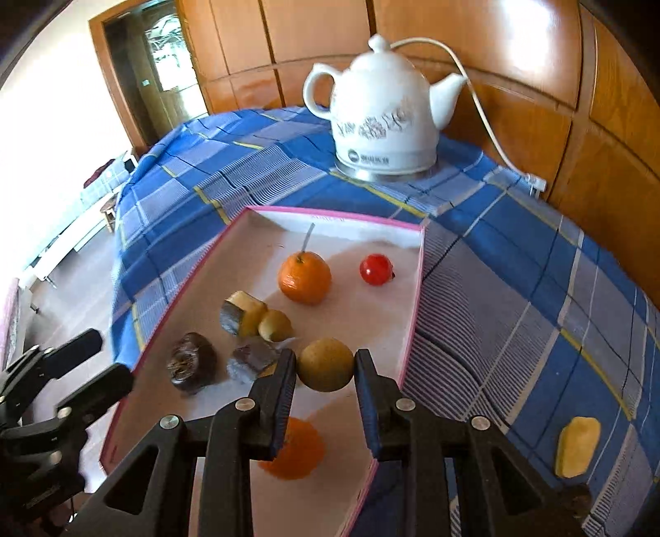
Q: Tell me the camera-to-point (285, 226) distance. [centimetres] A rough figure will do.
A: About 26 cm from the camera.
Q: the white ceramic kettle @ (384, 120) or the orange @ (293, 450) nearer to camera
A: the orange
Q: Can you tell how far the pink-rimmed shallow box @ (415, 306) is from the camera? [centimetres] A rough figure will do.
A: About 16 cm.
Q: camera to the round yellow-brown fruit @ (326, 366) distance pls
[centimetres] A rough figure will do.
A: Depth: 11 cm.
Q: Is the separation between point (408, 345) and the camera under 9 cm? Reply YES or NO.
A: NO
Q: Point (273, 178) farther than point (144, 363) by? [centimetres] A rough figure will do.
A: Just about 17 cm.
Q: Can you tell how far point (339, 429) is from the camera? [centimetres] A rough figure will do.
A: It's about 14 cm away.
